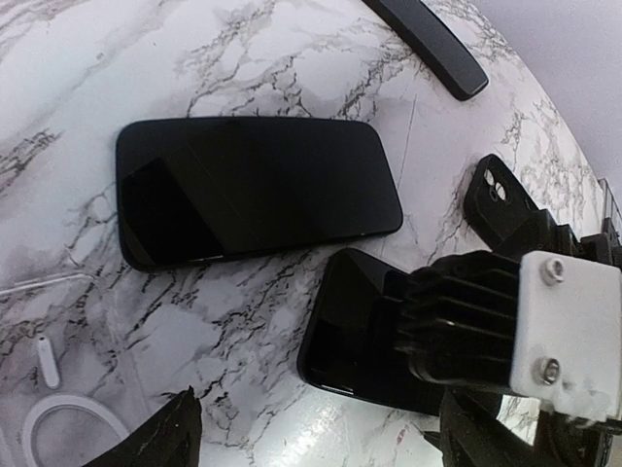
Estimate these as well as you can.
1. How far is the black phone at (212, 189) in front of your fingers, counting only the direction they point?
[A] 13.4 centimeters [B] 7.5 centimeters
[B]
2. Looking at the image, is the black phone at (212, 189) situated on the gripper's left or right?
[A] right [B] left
[B]
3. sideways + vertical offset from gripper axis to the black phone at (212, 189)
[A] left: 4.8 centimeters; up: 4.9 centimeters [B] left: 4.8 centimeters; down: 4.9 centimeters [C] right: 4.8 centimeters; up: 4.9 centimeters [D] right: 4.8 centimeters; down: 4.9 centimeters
[A]
